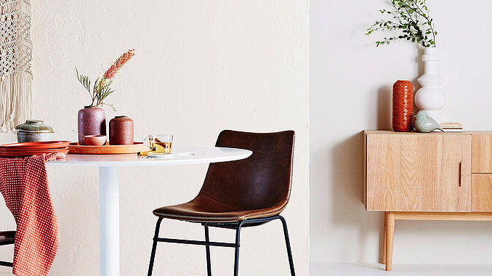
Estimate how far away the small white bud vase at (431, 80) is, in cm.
455.9
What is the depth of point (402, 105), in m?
4.543
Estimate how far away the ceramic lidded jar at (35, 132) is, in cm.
298.0
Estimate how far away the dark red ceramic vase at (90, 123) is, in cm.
297.3
